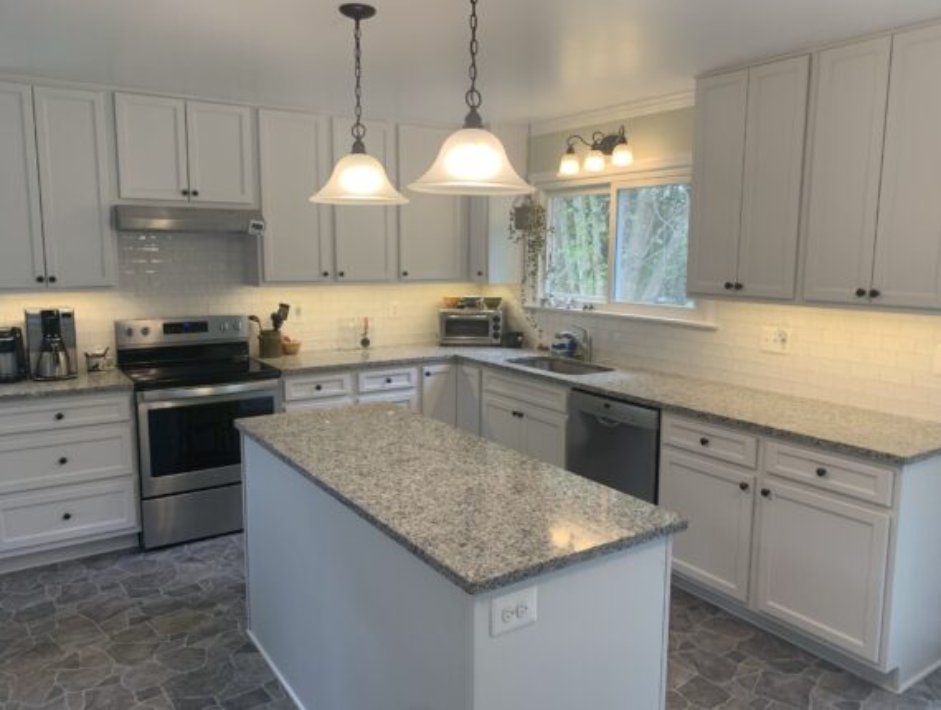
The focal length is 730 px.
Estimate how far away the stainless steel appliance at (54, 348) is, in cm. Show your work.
Edge pixels: (51, 308), (51, 380)
Physical size ≈ 38.0 cm
Size in pixels = 380 − 308 = 72 px
Distance from the camera = focal length × physical size ÷ size in pixels = 730 × 38.0 ÷ 72 = 385.3 cm
